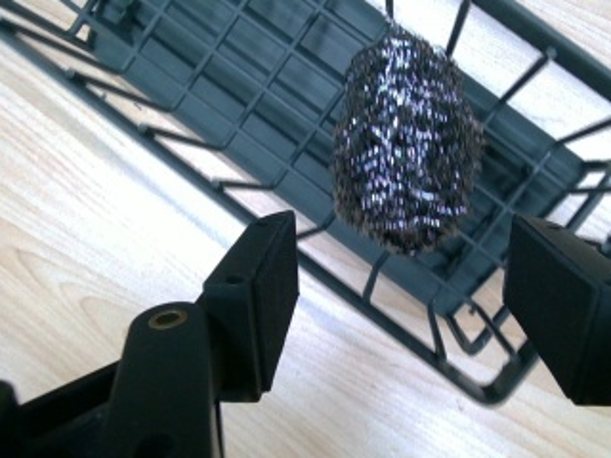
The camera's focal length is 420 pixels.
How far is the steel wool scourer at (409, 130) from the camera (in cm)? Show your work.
Actual size ≈ 6.8 cm
Opposite edges: (386, 247), (427, 43)
Apparent size = √((427 - 386)² + (247 - 43)²) = 208 px
Distance = focal length × actual size / apparent size = 420 × 6.8 / 208 = 13.7 cm
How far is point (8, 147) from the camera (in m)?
0.228
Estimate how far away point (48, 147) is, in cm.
22.6
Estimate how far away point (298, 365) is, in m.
0.224
